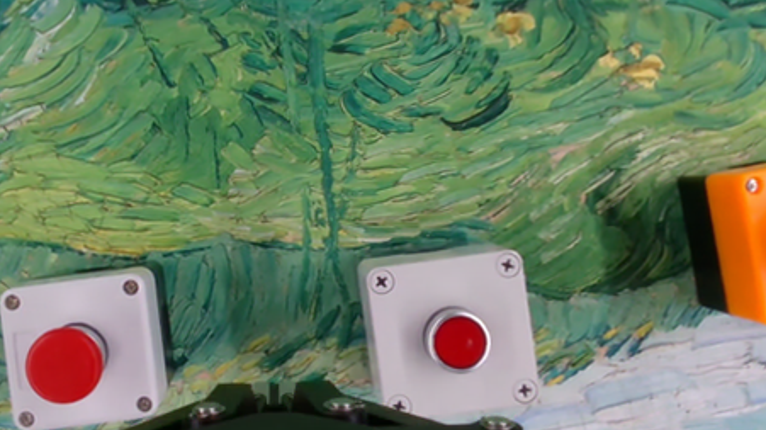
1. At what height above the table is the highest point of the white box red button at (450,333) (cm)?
9.5 centimetres.
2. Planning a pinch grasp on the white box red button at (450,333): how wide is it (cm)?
7.7 centimetres.
